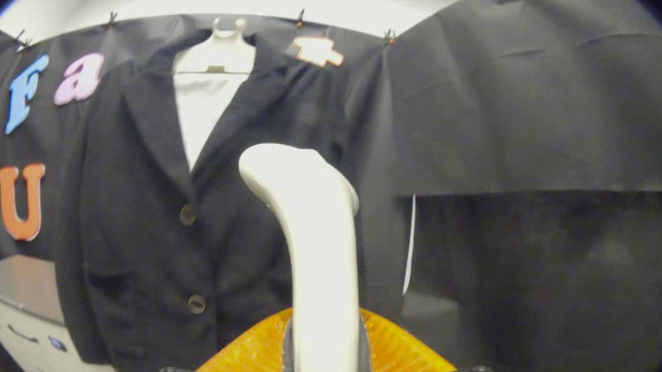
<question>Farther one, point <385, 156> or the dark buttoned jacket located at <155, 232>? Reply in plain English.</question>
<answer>For point <385, 156> versus the dark buttoned jacket located at <155, 232>, the deeper object is point <385, 156>.</answer>
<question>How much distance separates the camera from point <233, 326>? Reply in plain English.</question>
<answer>The camera is separated from point <233, 326> by 10.6 inches.</answer>
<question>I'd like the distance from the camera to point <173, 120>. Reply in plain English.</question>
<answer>From the lens, point <173, 120> is about 11.9 inches away.</answer>
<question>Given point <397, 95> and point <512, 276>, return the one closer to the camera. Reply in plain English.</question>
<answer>Point <397, 95> and point <512, 276> differ in depth, and the closer of them is point <512, 276>.</answer>
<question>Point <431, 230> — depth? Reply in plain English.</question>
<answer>From the viewpoint of this photo, point <431, 230> is 32.8 inches away.</answer>
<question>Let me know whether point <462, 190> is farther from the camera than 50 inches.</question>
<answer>no</answer>
